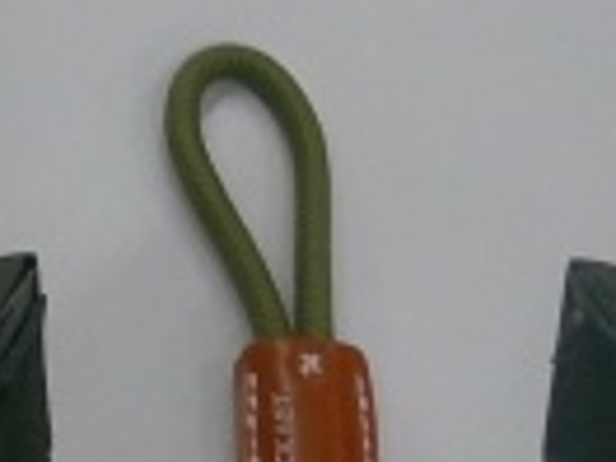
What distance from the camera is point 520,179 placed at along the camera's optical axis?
0.729 feet

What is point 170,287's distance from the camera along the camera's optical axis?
0.20m

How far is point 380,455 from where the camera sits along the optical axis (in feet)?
0.60

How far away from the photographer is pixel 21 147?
20.0cm

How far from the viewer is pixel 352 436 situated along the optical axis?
0.586 ft

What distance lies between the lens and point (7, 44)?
0.684 feet

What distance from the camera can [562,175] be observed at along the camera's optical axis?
0.738 ft

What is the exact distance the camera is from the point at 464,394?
7.87 inches

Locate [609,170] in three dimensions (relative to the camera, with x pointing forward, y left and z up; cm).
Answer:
(22.8, -6.5, 1.2)

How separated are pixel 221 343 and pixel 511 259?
64mm

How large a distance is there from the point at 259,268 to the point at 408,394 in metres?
0.04

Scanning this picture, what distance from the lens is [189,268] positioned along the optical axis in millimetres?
198

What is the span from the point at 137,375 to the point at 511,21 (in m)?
0.12

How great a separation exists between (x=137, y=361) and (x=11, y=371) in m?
0.10

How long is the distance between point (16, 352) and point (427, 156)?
5.46 inches

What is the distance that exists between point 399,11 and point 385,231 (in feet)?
0.17

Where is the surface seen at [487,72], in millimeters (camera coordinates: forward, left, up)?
(231, -39, 34)

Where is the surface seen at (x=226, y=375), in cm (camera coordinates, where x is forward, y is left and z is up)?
(19.1, 1.6, -2.8)
